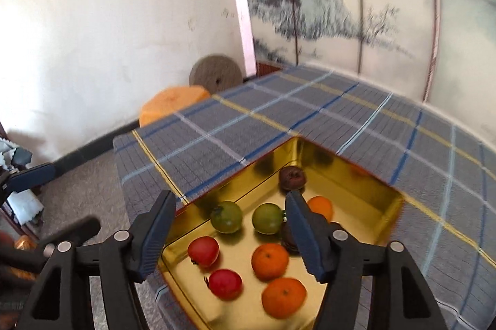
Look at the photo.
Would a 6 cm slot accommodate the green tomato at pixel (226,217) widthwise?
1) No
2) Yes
2
